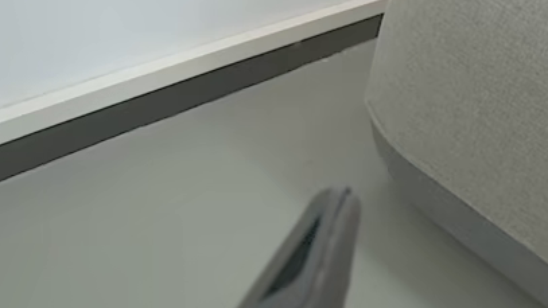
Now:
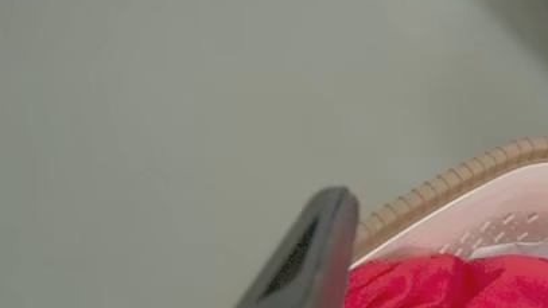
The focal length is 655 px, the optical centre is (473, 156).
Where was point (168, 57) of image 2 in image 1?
out of view
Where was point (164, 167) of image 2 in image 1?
out of view
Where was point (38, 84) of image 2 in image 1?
out of view
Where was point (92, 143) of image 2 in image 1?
out of view
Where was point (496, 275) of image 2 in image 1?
out of view
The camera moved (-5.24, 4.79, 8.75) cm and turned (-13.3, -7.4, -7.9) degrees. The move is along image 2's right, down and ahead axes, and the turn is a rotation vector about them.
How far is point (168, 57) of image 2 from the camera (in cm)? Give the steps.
In image 1: out of view, so can't triangulate
Estimated depth ≈ 44.5 cm
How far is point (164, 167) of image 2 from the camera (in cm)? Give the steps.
In image 1: out of view, so can't triangulate
Estimated depth ≈ 40.2 cm
